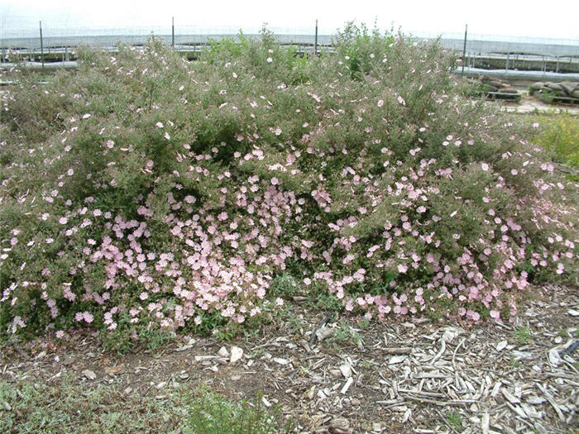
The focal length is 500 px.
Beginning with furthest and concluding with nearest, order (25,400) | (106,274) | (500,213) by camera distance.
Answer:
(500,213), (106,274), (25,400)

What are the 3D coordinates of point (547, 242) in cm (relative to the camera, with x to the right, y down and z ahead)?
(206, 21, 402)

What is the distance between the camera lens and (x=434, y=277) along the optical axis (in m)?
3.53

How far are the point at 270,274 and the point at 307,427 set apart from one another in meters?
1.34

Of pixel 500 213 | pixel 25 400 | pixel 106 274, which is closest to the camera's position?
pixel 25 400

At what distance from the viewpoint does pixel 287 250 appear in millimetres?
3648

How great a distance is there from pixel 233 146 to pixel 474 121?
1982 mm

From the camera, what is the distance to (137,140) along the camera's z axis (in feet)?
11.1

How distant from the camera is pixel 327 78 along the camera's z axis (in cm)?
488

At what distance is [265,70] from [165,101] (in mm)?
1714

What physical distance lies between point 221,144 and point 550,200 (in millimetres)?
2905

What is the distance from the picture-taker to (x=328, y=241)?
382 centimetres

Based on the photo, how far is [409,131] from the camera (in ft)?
12.7

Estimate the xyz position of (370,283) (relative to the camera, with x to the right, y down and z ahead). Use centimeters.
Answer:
(57, 47, 352)

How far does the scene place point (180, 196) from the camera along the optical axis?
3707 mm

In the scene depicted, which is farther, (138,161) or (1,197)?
(1,197)

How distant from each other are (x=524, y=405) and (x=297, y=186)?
6.67 feet

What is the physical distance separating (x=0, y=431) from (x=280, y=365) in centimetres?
143

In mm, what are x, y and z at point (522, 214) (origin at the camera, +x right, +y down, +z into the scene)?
(1797, -19, 3875)

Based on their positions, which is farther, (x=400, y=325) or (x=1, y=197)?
(x=1, y=197)

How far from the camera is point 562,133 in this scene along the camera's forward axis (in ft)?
21.4

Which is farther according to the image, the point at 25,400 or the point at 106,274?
the point at 106,274

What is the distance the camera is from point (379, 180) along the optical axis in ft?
12.5
